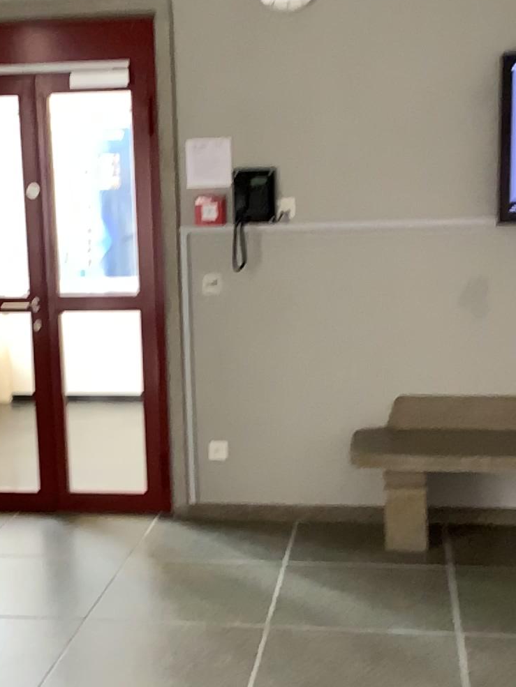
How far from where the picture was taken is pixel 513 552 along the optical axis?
4774 millimetres

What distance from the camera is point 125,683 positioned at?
11.9ft

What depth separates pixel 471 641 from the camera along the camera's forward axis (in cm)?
391

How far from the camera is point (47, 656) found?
3.83m

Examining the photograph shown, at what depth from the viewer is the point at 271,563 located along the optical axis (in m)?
4.81

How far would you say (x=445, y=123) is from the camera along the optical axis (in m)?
5.04
